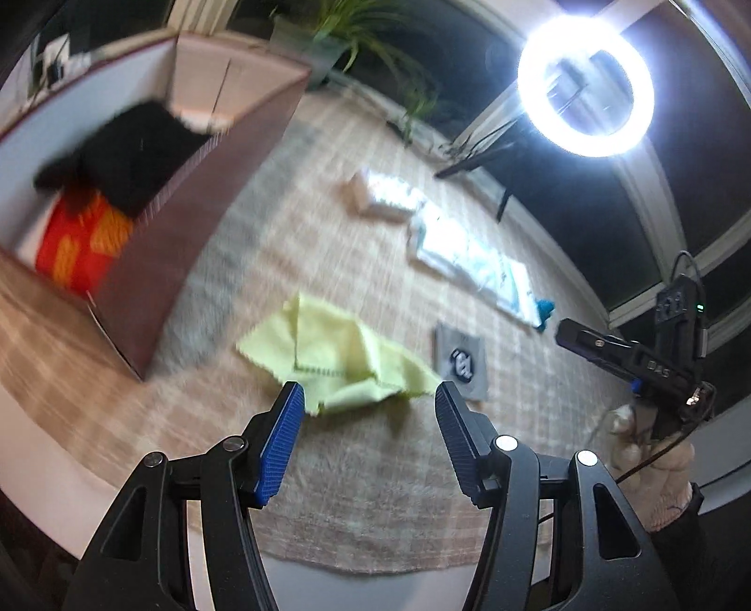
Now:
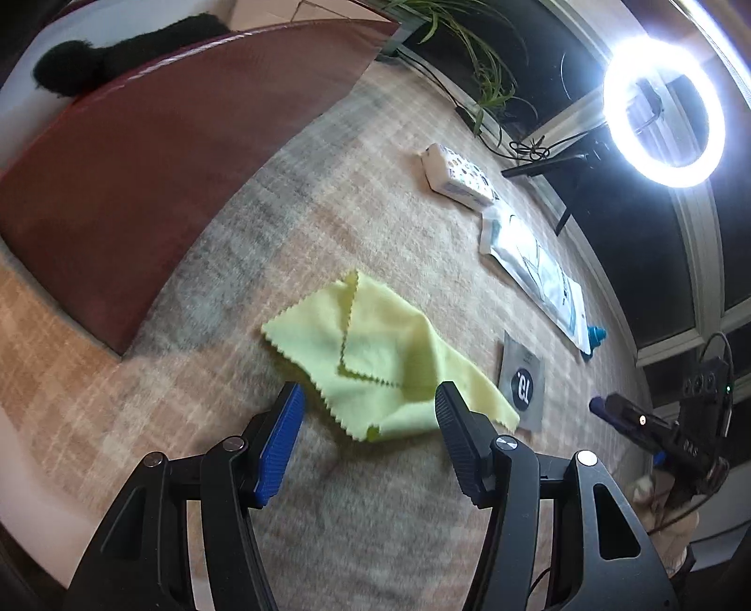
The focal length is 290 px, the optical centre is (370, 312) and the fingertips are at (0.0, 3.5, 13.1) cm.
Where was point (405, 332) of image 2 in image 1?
[341, 334]
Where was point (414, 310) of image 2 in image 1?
[347, 316]
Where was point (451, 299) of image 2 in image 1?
[382, 301]
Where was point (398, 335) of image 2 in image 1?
[336, 337]
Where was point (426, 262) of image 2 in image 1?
[358, 275]
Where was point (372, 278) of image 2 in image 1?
[313, 296]
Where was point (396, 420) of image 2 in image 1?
[339, 397]
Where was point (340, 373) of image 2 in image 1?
[295, 370]
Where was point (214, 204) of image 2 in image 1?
[189, 261]
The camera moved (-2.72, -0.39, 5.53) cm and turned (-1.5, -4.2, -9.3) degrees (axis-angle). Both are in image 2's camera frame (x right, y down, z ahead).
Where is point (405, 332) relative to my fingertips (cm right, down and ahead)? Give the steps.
In image 1: (341, 334)
Lens distortion: small
Corrected for the turn = (341, 334) rotated by (1.5, 4.2, 9.3) degrees = (360, 323)
Shift in x = 360 - 405 = -45 px
Pixels from centre = 360 - 370 = -10 px
Depth = (focal length * move right - pixels from centre * move ahead) / shift = (290 * (-2.72) - (-10) * 5.53) / (-45) = (-788.8 - (-55.3)) / (-45) = -733.5 / (-45) = 16.3 cm
Right of the camera = (x - centre x) * depth / focal length = (405 - 370) * 16.3 / 290 = 2.0 cm
Down from the camera = (y - centre y) * depth / focal length = (332 - 312) * 16.3 / 290 = 1.1 cm
Offset = (right, down, depth) - fingertips = (2.0, 1.1, 16.3) - (0.0, 3.5, 13.1) = (2.0, -2.4, 3.2) cm
Would closing now pinch that exact spot? no
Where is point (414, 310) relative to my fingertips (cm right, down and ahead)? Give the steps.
In image 1: (347, 316)
Lens distortion: small
Corrected for the turn = (347, 316) rotated by (1.5, 4.2, 9.3) degrees = (368, 306)
Shift in x = 368 - 414 = -46 px
Pixels from centre = 368 - 370 = -2 px
Depth = (focal length * move right - pixels from centre * move ahead) / shift = (290 * (-2.72) - (-2) * 5.53) / (-46) = (-788.8 - (-11.06)) / (-46) = -777.74 / (-46) = 16.9 cm
Right of the camera = (x - centre x) * depth / focal length = (414 - 370) * 16.9 / 290 = 2.6 cm
Down from the camera = (y - centre y) * depth / focal length = (310 - 312) * 16.9 / 290 = -0.1 cm
Offset = (right, down, depth) - fingertips = (2.6, -0.1, 16.9) - (0.0, 3.5, 13.1) = (2.6, -3.6, 3.8) cm
Would closing now pinch that exact spot? no
